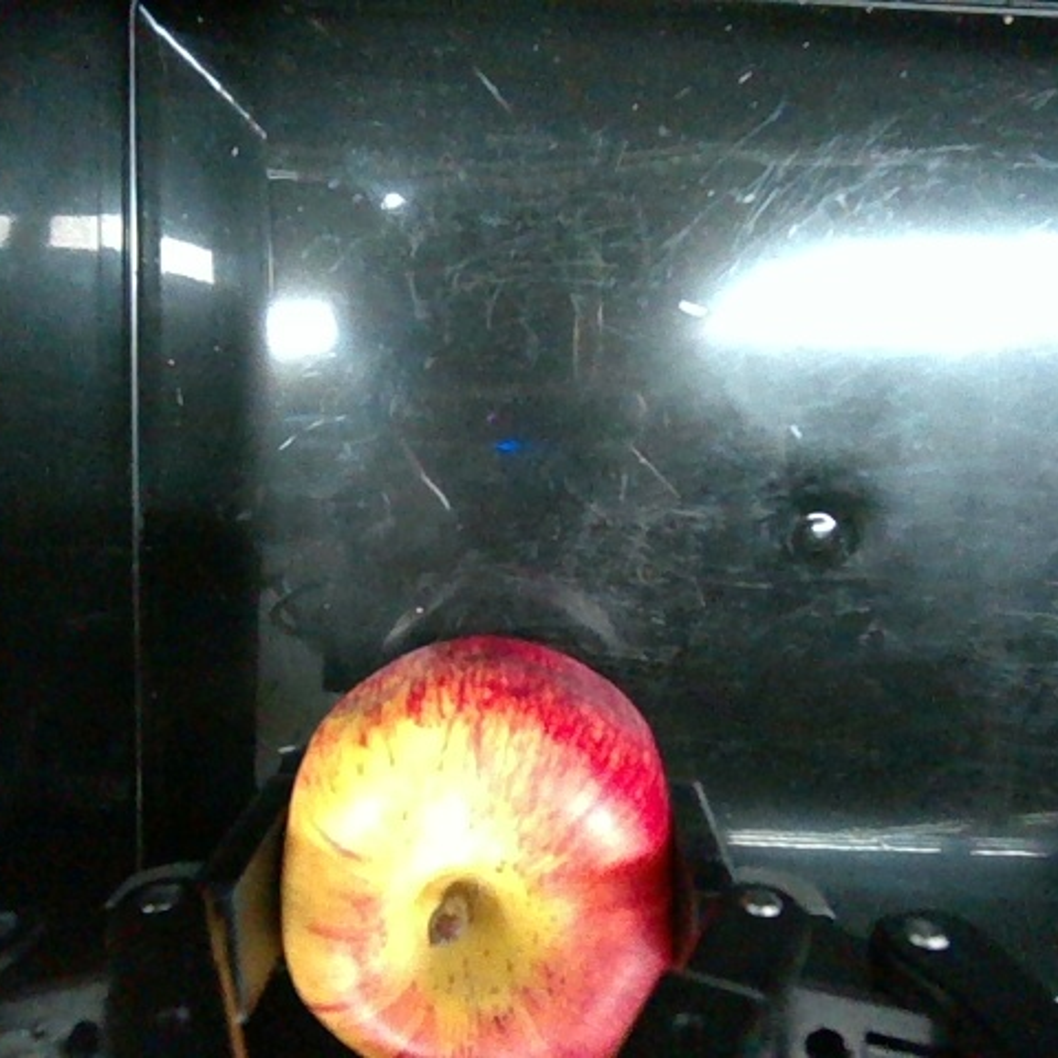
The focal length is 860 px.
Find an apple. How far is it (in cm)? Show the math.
Location: (479, 860)
Edge pixels: (285, 847), (671, 847)
Span in the image = 671 - 285 = 386 px
True span ≈ 6.0 cm
Depth = focal length * true span / span in the image = 860 * 6.0 / 386 = 13.4 cm
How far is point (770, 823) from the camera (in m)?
0.20
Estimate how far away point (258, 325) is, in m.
0.18
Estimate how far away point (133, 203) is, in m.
0.18
